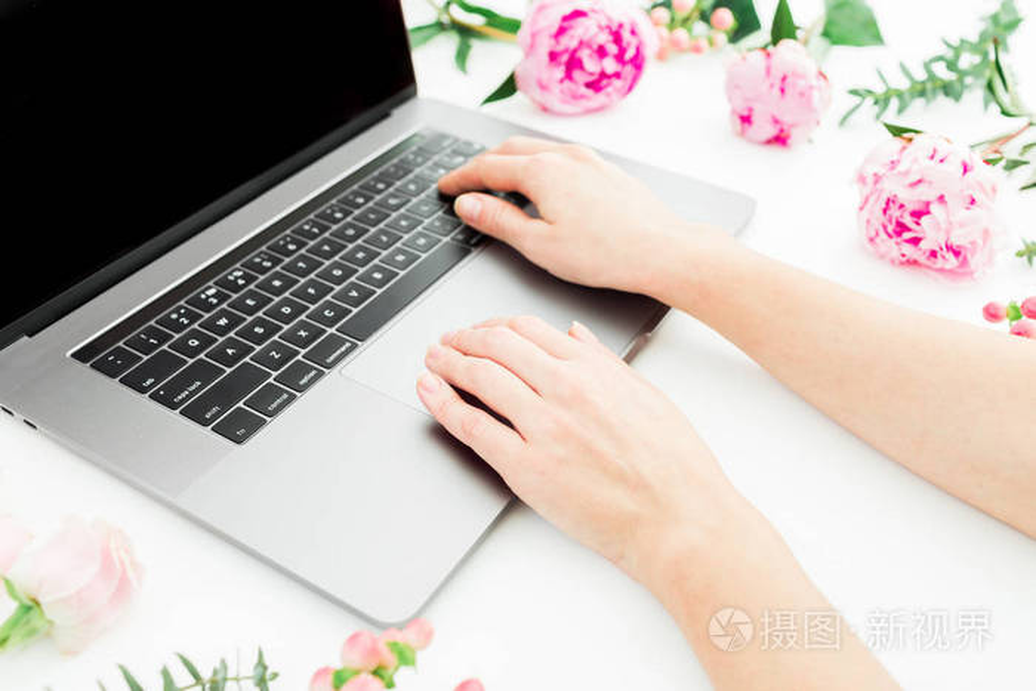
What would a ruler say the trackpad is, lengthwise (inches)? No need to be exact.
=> 6 inches
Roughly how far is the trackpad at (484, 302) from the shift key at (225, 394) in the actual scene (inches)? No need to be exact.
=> 6 inches
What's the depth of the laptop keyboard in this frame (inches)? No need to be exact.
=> 25 inches
